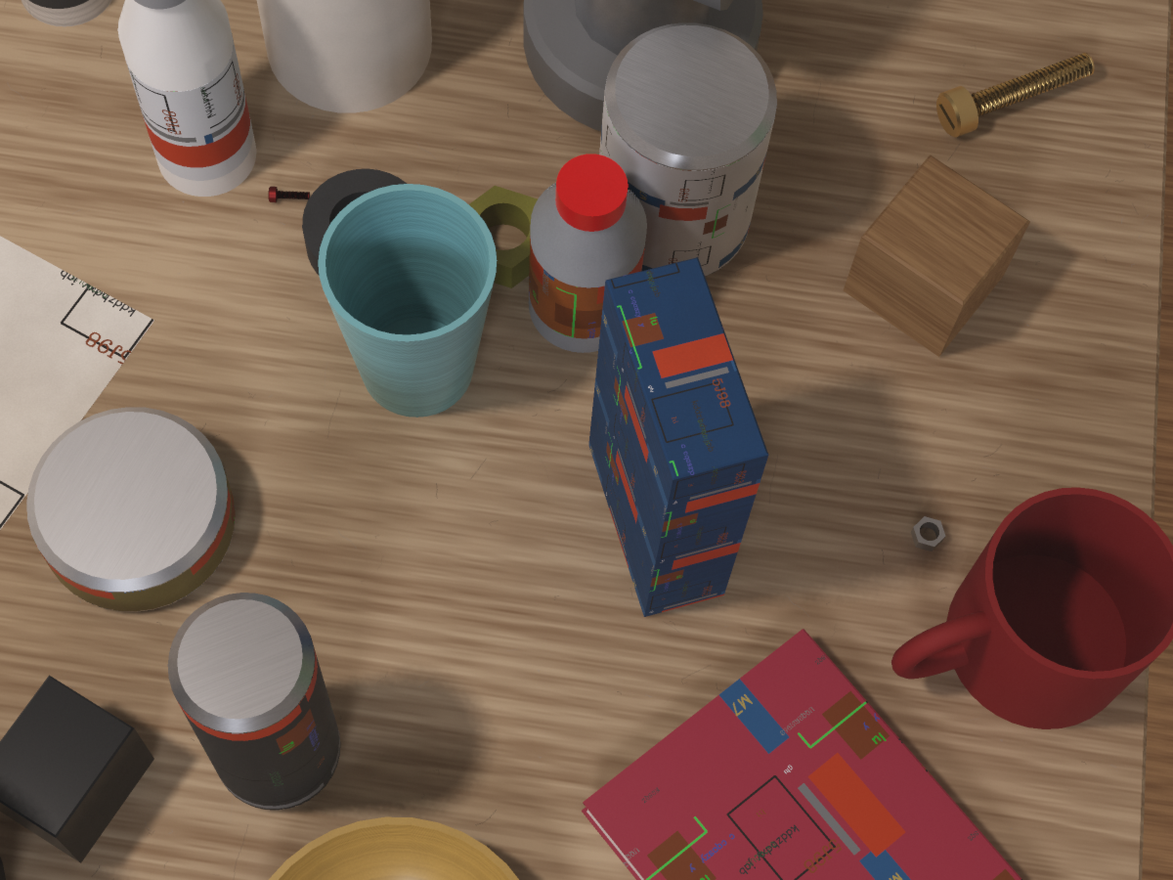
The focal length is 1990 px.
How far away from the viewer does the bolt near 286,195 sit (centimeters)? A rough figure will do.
94
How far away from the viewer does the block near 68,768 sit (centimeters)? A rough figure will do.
79
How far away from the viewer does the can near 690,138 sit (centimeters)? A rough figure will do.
84
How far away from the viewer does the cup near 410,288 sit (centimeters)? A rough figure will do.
90
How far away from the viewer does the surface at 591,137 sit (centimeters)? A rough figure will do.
97
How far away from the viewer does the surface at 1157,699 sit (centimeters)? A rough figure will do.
155
